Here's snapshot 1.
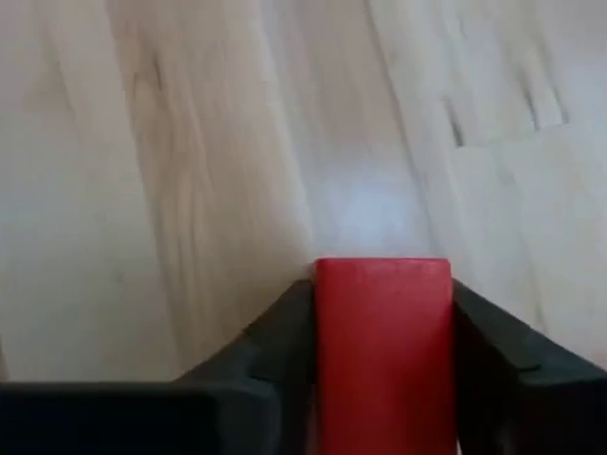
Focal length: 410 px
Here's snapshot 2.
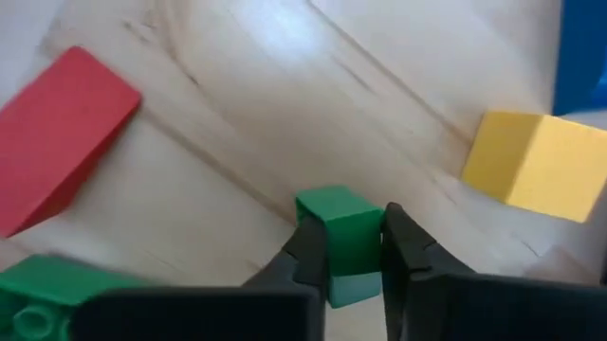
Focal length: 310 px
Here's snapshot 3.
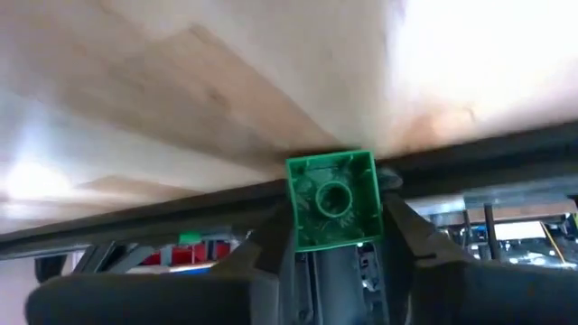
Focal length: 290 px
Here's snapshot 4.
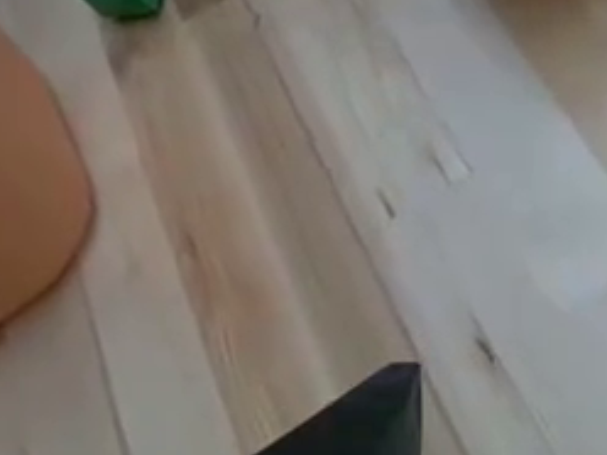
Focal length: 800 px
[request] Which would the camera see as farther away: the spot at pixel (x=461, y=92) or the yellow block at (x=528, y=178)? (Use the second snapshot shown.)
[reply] Of the spot at pixel (x=461, y=92) and the yellow block at (x=528, y=178), the one farther from the camera is the spot at pixel (x=461, y=92).
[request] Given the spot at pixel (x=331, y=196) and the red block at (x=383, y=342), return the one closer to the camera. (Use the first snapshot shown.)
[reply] Comparing how far the spot at pixel (x=331, y=196) and the red block at (x=383, y=342) are from the camera, the nearer is the red block at (x=383, y=342).
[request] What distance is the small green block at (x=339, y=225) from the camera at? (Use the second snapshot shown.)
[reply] The small green block at (x=339, y=225) appears at a camera distance of 9.1 cm.
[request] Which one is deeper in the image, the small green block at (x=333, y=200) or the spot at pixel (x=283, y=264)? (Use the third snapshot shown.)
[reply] Of the spot at pixel (x=283, y=264) and the small green block at (x=333, y=200), the more distant from the viewpoint is the small green block at (x=333, y=200).
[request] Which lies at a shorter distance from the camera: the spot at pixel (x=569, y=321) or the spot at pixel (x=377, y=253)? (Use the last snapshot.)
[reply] When the spot at pixel (x=569, y=321) and the spot at pixel (x=377, y=253) are compared by distance to the camera, the closer is the spot at pixel (x=569, y=321).
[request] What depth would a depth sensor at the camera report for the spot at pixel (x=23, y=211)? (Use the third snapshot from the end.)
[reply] The camera sees the spot at pixel (x=23, y=211) at a depth of 10.4 cm.
